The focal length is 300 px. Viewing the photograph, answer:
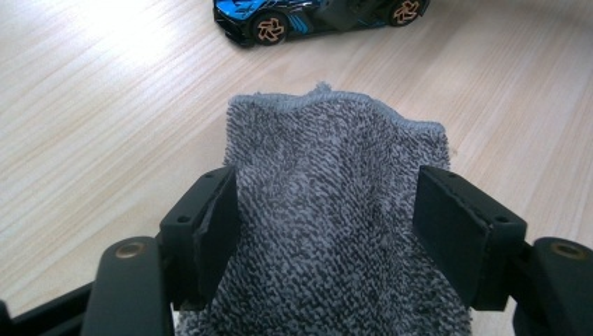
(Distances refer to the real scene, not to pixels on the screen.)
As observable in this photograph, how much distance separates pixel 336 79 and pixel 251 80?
0.169ft

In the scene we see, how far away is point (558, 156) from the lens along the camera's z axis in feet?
0.526

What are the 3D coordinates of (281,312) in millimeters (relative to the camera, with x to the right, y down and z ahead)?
(-4, 41, 86)

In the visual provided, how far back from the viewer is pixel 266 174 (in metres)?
0.117

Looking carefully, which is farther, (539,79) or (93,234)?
(539,79)

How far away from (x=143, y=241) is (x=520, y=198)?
0.167 metres

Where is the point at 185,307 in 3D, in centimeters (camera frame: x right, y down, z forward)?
(-2.6, 3.2, 6.9)

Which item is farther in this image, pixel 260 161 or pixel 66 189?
pixel 66 189

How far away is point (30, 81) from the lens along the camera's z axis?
182 millimetres

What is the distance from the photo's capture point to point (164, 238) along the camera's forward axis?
0.067m

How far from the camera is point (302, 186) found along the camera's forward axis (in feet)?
0.331

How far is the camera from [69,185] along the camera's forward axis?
152mm

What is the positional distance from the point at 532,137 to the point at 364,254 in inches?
5.42

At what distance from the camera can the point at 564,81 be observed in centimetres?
18.4

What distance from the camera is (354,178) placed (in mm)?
108

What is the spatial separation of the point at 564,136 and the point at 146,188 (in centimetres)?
22.5

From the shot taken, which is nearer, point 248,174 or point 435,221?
point 435,221
